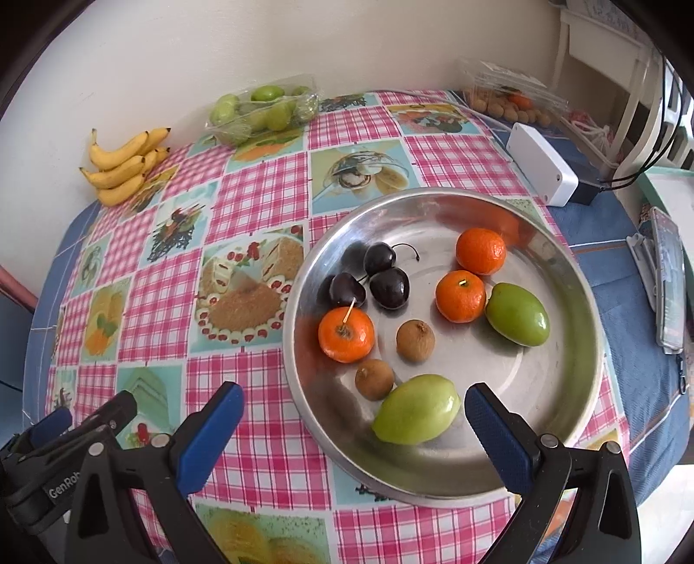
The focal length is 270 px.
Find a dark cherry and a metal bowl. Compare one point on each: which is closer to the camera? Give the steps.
Dark cherry: at (389, 286), depth ~ 18.7 cm
Metal bowl: at (550, 382), depth ~ 15.6 cm
Depths: 15.6 < 18.7
Closer: metal bowl
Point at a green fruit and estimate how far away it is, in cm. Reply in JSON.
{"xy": [420, 408], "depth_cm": 13.6}
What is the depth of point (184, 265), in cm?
25.3
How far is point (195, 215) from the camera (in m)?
0.288
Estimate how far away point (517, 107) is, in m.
0.305
